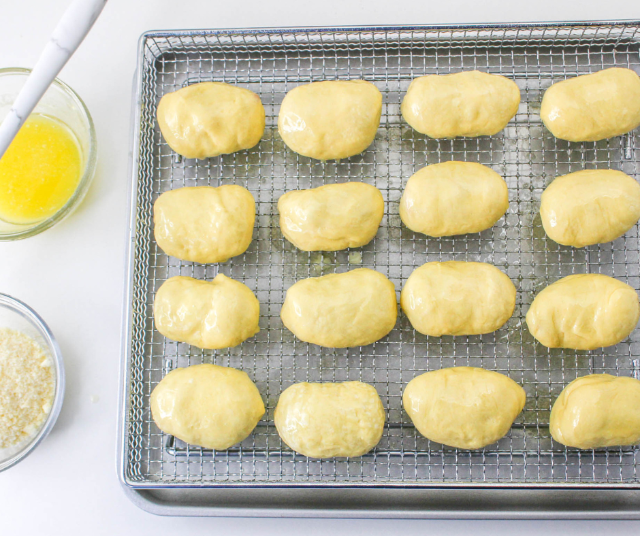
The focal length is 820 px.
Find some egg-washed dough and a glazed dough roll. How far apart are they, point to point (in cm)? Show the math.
Egg-washed dough: pixel (464, 406), depth ≈ 48.7 cm
Glazed dough roll: pixel (460, 105), depth ≈ 50.8 cm
Offset in the image plane ≈ 18.4 cm
Depth offset = 50.8 - 48.7 = 2.1 cm
Total distance = √(offset in the image plane² + depth offset²) = √(18.4² + 2.1²) = 18.5 cm
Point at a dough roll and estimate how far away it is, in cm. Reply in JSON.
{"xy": [341, 309], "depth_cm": 49.5}
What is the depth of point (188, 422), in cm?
49.1
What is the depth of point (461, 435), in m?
0.488
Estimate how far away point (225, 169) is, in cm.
54.1
